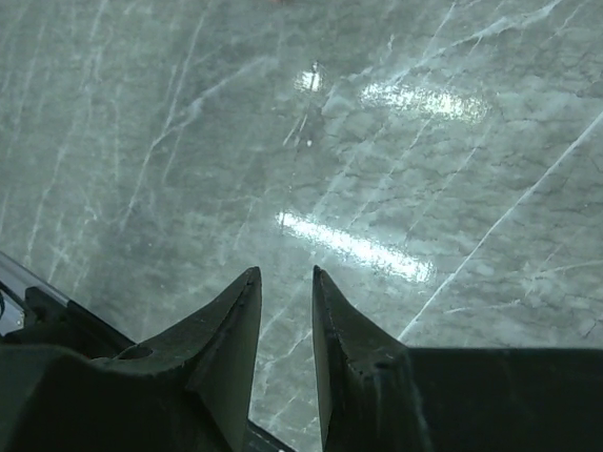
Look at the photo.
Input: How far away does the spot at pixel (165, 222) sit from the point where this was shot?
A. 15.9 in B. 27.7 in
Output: A. 15.9 in
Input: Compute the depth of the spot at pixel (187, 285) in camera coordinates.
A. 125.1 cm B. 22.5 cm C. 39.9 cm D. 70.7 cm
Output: C. 39.9 cm
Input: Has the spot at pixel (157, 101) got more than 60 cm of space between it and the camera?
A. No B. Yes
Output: A. No
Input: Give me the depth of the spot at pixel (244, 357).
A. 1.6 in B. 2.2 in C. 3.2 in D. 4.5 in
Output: D. 4.5 in
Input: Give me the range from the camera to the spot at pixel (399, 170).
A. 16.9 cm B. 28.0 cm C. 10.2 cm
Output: B. 28.0 cm
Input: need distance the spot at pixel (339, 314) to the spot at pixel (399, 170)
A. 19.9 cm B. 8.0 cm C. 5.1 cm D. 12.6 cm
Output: A. 19.9 cm
